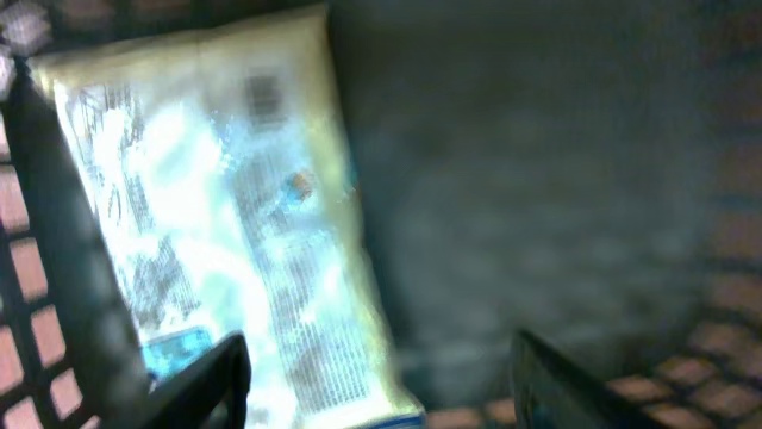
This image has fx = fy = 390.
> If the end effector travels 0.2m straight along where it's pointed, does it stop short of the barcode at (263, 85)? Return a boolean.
False
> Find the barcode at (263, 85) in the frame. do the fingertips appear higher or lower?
Lower.
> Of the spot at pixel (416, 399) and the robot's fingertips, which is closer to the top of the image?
The robot's fingertips.
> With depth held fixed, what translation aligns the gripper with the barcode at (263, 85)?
0.058m left, 0.046m up.
